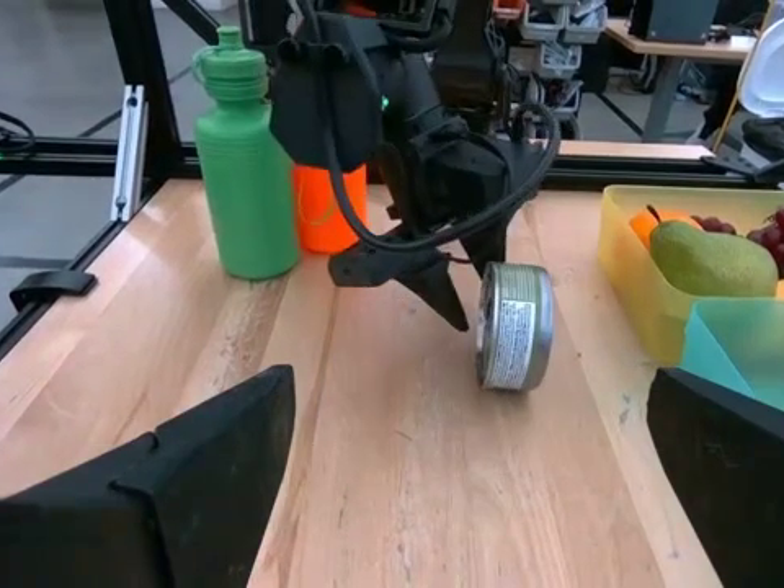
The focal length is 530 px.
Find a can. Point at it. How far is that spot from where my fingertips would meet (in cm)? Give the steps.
Where the fingertips would meet: at (469, 385), depth ~ 10.9 cm
Can: at (515, 317), depth ~ 31.9 cm
Ahead = object depth - fingertip depth = 31.9 - 10.9 = 21.0 cm
Right of the fingertips ~ 4.8 cm
Down from the fingertips ~ -0.5 cm
Distance = sqrt(ahead**2 + right**2 + down**2) = sqrt(21.0**2 + 4.8**2 + (-0.5)**2) = 21.5 cm
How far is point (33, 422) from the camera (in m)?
0.33
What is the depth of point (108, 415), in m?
0.34
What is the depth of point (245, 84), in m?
0.38
